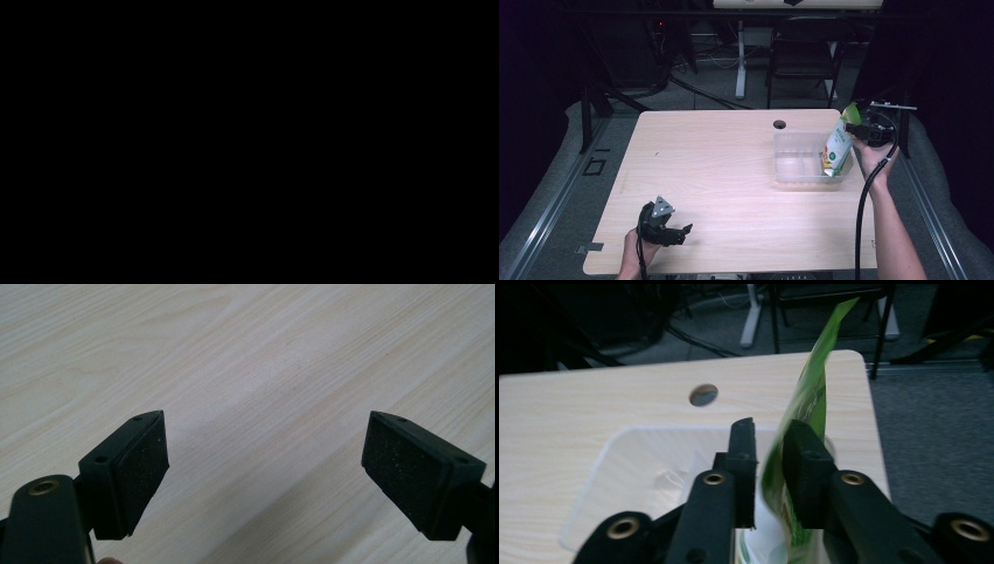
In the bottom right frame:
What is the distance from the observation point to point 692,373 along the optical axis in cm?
45.0

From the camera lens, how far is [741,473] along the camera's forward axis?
0.075m

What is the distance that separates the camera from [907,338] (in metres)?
1.185

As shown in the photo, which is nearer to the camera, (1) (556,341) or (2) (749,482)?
(2) (749,482)

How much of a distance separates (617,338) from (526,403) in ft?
4.107

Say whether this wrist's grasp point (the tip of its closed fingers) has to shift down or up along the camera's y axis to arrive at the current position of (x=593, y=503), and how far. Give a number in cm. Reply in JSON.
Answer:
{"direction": "down", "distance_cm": 7.3}

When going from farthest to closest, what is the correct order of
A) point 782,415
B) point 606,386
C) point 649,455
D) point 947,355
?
point 947,355
point 606,386
point 782,415
point 649,455

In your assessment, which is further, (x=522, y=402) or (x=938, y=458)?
(x=938, y=458)

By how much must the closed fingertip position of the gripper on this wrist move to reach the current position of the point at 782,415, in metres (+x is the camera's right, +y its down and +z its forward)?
(0.042, -0.018, 0.246)

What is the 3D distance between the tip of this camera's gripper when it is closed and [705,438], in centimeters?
16.3

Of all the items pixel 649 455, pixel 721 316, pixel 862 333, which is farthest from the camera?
pixel 721 316

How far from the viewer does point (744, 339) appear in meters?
1.418

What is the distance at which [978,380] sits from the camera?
39.10 inches

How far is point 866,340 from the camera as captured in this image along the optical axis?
123.0 cm

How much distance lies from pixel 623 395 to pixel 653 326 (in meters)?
1.336

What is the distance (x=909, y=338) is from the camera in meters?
1.184

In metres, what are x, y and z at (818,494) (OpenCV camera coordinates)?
(0.021, 0.021, 0.075)

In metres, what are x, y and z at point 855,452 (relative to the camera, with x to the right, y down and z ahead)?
(0.131, 0.035, 0.303)

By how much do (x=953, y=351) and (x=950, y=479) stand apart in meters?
0.605

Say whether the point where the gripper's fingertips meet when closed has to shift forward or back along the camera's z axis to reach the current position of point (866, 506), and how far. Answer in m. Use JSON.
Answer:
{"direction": "back", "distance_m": 0.053}

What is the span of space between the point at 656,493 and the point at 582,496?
0.319 ft

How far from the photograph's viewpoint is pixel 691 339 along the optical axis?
1.580 m

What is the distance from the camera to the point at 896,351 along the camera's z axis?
1.155 meters

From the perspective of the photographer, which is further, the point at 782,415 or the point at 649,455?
the point at 782,415

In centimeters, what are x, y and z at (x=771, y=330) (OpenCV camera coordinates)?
(14.8, -54.3, 146.8)

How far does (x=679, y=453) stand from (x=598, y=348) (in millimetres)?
1691

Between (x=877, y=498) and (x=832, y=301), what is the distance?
3.341 ft
